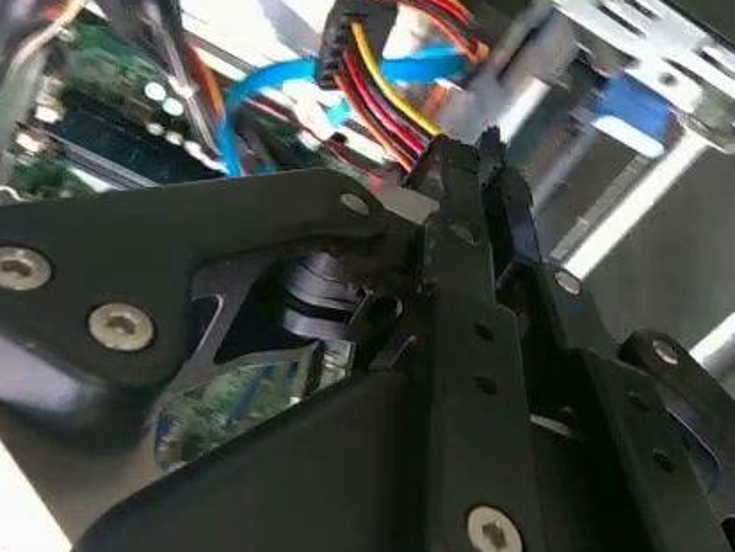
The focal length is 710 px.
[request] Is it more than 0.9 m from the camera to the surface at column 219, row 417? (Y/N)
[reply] N.
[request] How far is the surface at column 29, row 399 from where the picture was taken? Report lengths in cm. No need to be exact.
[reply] 7 cm.
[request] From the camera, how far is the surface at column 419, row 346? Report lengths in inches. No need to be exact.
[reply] 4 in.
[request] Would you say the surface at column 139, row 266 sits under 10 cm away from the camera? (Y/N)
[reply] Y.
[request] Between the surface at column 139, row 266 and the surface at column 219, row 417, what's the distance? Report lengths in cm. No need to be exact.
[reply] 39 cm.
